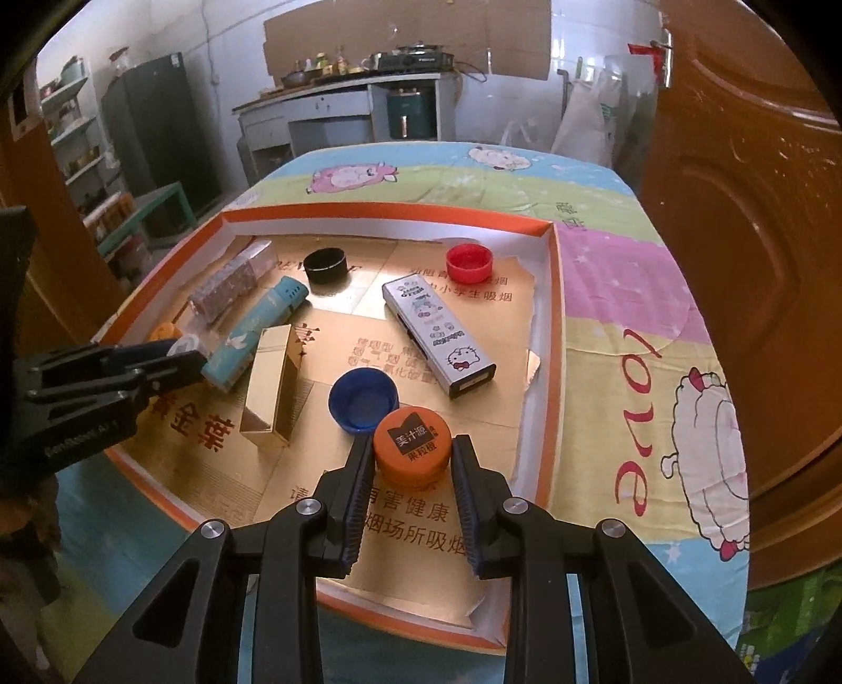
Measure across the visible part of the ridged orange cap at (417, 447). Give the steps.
True span ≈ 2.8 cm
Endpoints: (373, 447), (450, 447)
Span in pixels = 450 - 373 = 77 px
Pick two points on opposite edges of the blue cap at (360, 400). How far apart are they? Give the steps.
True span ≈ 3.0 cm
Endpoints: (338, 424), (386, 374)
Span in pixels = √((386 - 338)² + (424 - 374)²) = 69 px
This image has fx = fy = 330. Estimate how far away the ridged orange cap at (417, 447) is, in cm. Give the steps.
Distance = focal length · true span / span in pixels = 330 · 2.8 / 77 = 12.0 cm
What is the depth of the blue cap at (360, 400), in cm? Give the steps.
Distance = focal length · true span / span in pixels = 330 · 3.0 / 69 = 14.3 cm
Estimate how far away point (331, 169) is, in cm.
38.6
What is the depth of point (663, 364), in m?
0.156
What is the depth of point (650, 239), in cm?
24.4
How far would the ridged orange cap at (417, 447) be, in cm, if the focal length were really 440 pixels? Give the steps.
Distance = focal length · true span / span in pixels = 440 · 2.8 / 77 = 16.0 cm
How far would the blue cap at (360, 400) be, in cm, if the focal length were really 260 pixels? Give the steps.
Distance = focal length · true span / span in pixels = 260 · 3.0 / 69 = 11.3 cm
